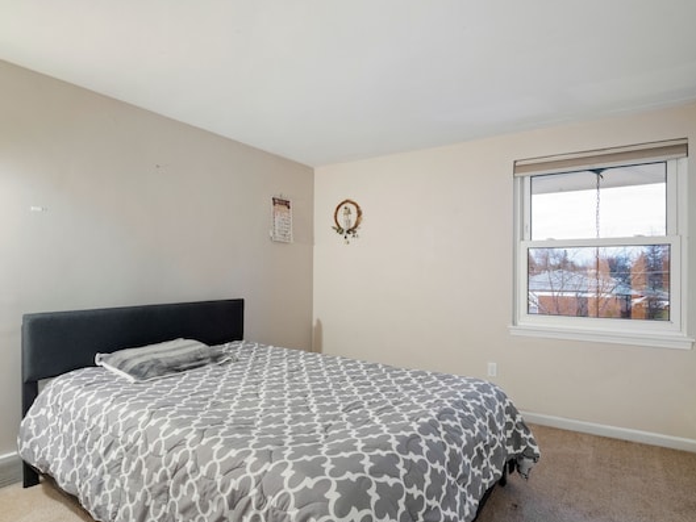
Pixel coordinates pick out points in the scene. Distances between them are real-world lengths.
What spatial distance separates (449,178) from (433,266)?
0.78 m

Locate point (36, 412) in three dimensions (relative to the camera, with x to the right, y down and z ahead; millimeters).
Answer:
(-1636, 793, 2080)

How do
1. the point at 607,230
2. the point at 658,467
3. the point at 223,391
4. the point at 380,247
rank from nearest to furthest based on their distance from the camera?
the point at 223,391 < the point at 658,467 < the point at 607,230 < the point at 380,247

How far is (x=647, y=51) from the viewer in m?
2.14

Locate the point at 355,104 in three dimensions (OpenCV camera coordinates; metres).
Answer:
(0.05, -1.06, 2.77)

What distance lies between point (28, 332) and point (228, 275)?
1493mm

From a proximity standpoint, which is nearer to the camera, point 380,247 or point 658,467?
point 658,467

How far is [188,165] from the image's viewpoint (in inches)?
122

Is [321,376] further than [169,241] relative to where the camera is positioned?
No

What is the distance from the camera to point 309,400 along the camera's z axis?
1.94m

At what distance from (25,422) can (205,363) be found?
3.12 ft

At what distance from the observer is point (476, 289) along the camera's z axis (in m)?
3.51

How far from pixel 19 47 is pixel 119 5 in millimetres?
786

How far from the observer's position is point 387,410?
178 cm

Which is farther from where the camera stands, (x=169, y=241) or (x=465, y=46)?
(x=169, y=241)

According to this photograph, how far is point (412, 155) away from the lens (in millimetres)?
3815

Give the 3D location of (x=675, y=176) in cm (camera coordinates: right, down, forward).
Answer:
(225, -58, 295)

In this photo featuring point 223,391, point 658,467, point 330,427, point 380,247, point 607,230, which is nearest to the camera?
point 330,427

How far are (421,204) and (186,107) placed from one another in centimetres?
212

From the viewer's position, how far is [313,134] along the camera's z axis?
3371mm

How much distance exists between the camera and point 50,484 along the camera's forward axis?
2.18 m

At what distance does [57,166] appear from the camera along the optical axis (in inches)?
92.6

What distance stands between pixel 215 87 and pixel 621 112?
108 inches
